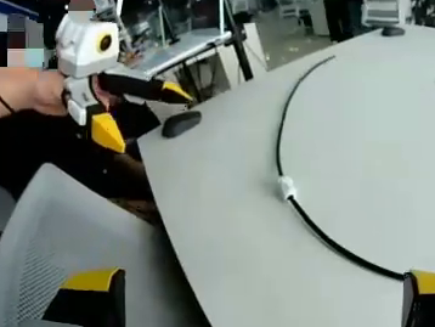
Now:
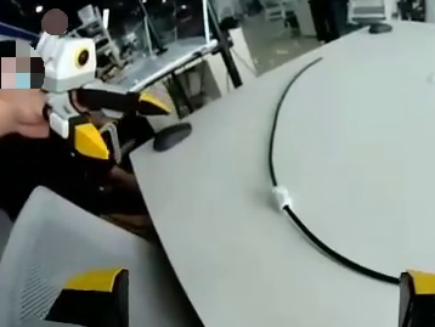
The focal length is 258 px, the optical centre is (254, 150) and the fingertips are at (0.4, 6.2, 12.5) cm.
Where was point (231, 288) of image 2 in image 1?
[234, 277]
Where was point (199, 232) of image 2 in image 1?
[204, 220]
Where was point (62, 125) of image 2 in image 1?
[79, 113]
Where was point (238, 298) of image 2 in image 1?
[241, 288]
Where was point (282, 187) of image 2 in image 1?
[287, 178]
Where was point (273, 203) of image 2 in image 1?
[278, 193]
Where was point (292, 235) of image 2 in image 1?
[296, 226]
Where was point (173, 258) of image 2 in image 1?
[176, 248]
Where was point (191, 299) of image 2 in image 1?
[194, 290]
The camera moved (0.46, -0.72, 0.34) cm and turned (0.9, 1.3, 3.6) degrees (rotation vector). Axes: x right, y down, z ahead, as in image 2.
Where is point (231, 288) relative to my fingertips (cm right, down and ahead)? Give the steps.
In image 1: (234, 277)
Lens distortion: too large to triangulate
Depth by eye ≈ 24.0 cm
Right of the camera ≈ -2.4 cm
Down from the camera ≈ 14.4 cm
From the fingertips = (right, down, depth) - fingertips = (-2.4, 14.4, 24.0) - (0.4, 6.2, 12.5) = (-2.8, 8.2, 11.5) cm
Between the fingers? no
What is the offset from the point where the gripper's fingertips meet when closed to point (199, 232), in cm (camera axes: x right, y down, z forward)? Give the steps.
In image 1: (204, 220)
Lens distortion: small
Without the rotation = (204, 220) rotated by (-0.9, -1.3, -3.6) degrees = (202, 228)
Shift in y = 228 - 232 = -4 px, too small to triangulate
Depth by eye ≈ 32.0 cm
Right of the camera ≈ -7.2 cm
Down from the camera ≈ 10.8 cm
From the fingertips = (right, down, depth) - fingertips = (-7.2, 10.8, 32.0) - (0.4, 6.2, 12.5) = (-7.6, 4.6, 19.5) cm
Between the fingers? no
